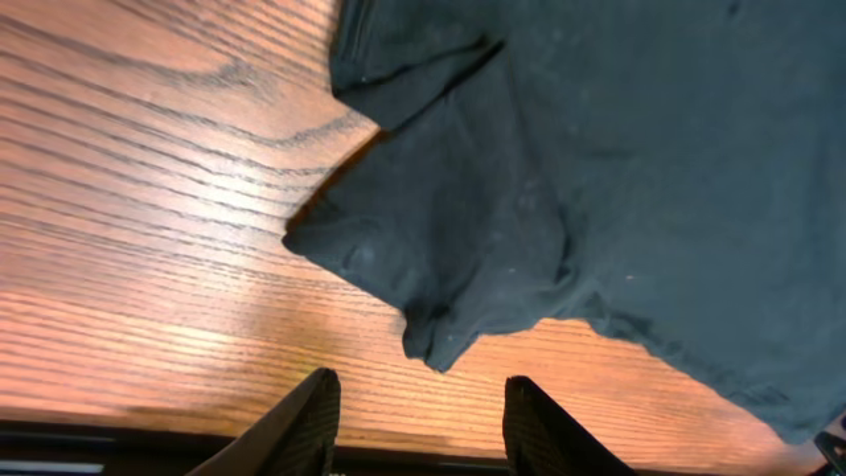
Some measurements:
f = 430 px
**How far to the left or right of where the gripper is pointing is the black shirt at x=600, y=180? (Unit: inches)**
3.0 in to the right

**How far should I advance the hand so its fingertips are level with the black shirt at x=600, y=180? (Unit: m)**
around 0.107 m

